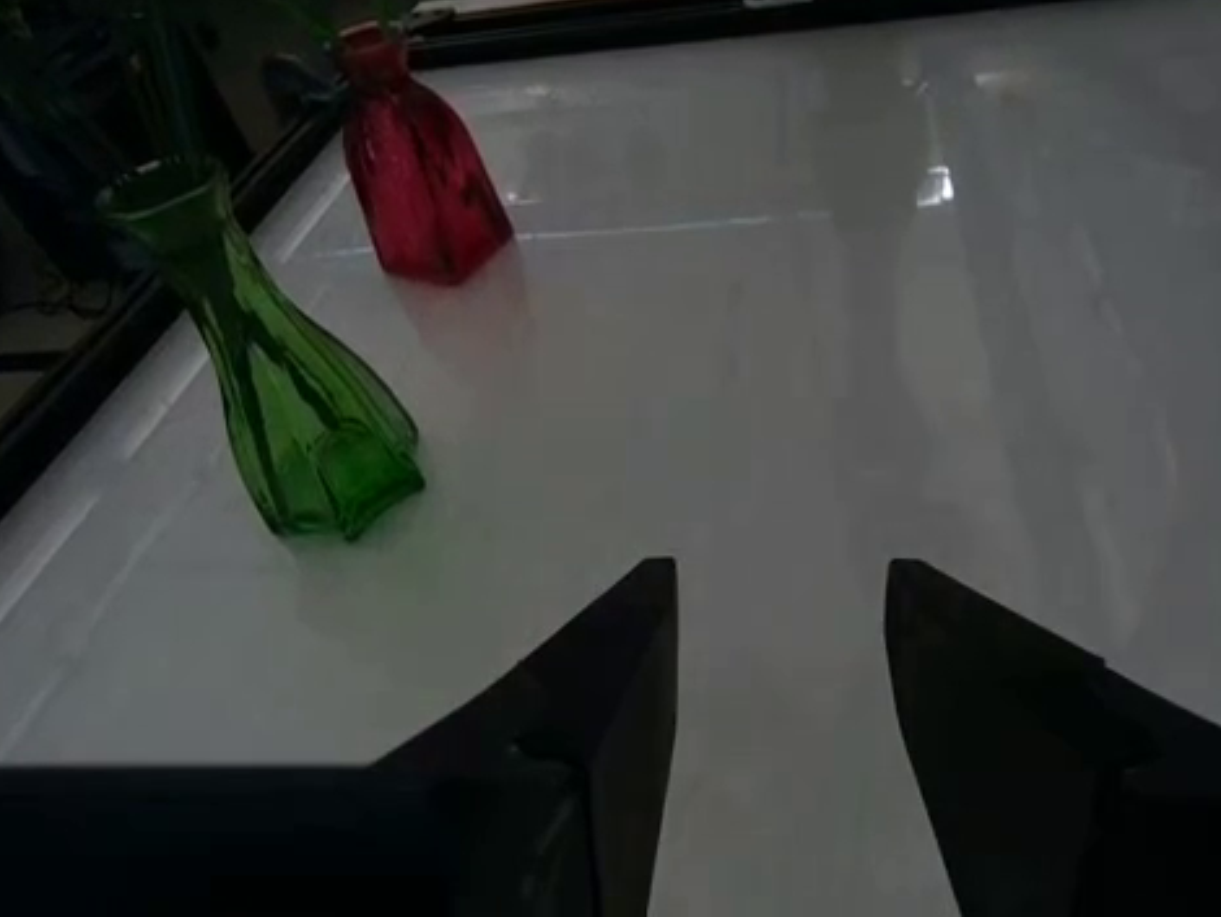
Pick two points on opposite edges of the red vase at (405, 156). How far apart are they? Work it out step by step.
True size ≈ 5.6 cm
Opposite edges: (354, 179), (465, 130)
Size in the image = √((465 − 354)² + (179 − 130)²) = 121 px
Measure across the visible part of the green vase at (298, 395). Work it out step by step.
True size ≈ 12.9 cm
Opposite edges: (179, 164), (366, 526)
Size in the image = √((366 − 179)² + (526 − 164)²) = 407 px
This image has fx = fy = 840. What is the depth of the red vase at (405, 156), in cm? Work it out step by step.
Distance from the camera = focal length × true size / size in the image = 840 × 5.6 / 121 = 38.9 cm
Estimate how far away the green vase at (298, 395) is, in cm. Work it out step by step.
Distance from the camera = focal length × true size / size in the image = 840 × 12.9 / 407 = 26.6 cm
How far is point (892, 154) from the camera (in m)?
0.453
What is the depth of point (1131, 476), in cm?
28.0
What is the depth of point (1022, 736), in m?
0.070
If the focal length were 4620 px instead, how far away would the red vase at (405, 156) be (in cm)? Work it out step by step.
Distance from the camera = focal length × true size / size in the image = 4620 × 5.6 / 121 = 213.8 cm
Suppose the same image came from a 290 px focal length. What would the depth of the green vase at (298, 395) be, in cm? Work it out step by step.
Distance from the camera = focal length × true size / size in the image = 290 × 12.9 / 407 = 9.2 cm
